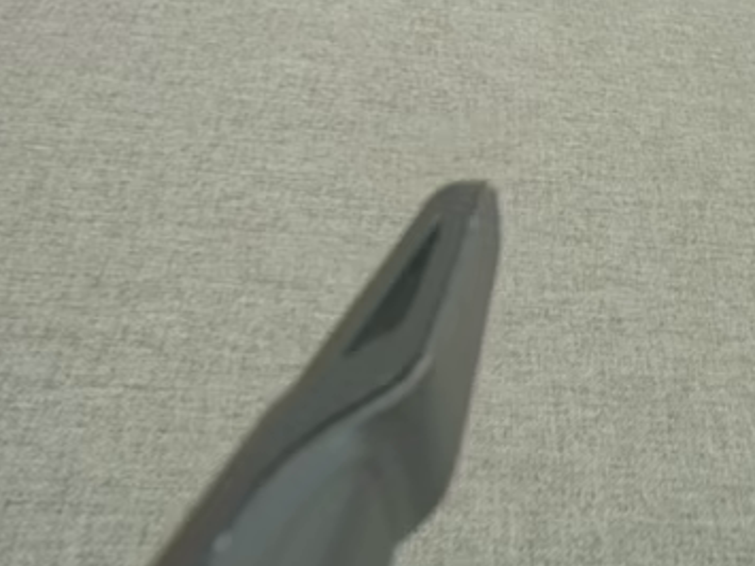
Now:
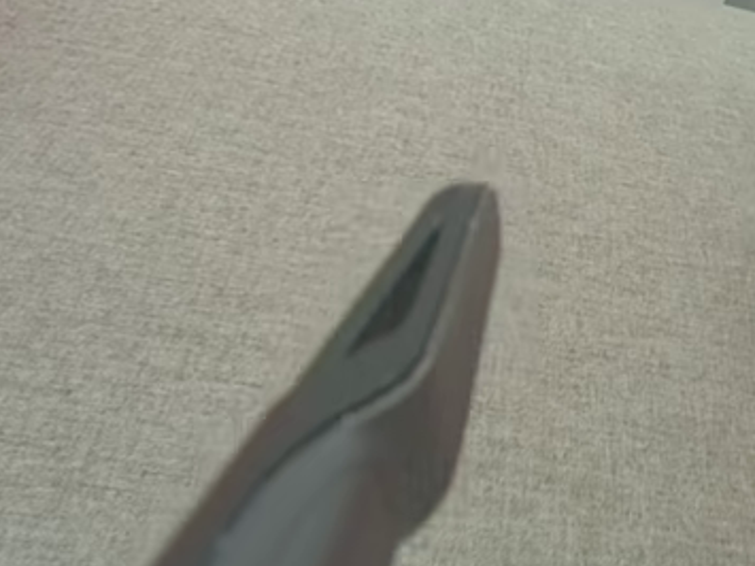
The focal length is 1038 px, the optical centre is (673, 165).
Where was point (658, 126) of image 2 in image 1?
[601, 50]
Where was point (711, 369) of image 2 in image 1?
[669, 318]
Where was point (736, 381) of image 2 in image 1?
[698, 330]
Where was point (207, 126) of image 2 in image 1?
[82, 92]
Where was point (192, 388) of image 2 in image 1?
[64, 397]
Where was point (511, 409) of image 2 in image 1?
hidden
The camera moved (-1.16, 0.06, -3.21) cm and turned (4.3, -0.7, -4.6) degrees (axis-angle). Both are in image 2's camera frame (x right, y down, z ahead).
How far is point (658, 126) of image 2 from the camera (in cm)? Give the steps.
Same point in image 1: (601, 50)
Lens distortion: small
Without the rotation = (601, 50) rotated by (-4.3, 0.7, 4.6) degrees = (620, 123)
Disparity in x = 620 − 658 = -38 px
Pixels from centre = 620 − 673 = -53 px
Depth = (focal length × move right − pixels from centre × move ahead) ÷ disparity = (1038 × (-1.16) − (-53) × (-3.21)) ÷ (-38) = (-1204.08 − 170.13) ÷ (-38) = -1374.21 ÷ (-38) = 36.2 cm
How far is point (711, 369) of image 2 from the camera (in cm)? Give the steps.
Same point in image 1: (669, 318)
Lens distortion: small
Without the rotation = (669, 318) rotated by (-4.3, 0.7, 4.6) degrees = (666, 398)
Disparity in x = 666 − 711 = -45 px
Pixels from centre = 666 − 673 = -7 px
Depth = (focal length × move right − pixels from centre × move ahead) ÷ disparity = (1038 × (-1.16) − (-7) × (-3.21)) ÷ (-45) = (-1204.08 − 22.47) ÷ (-45) = -1226.55 ÷ (-45) = 27.3 cm
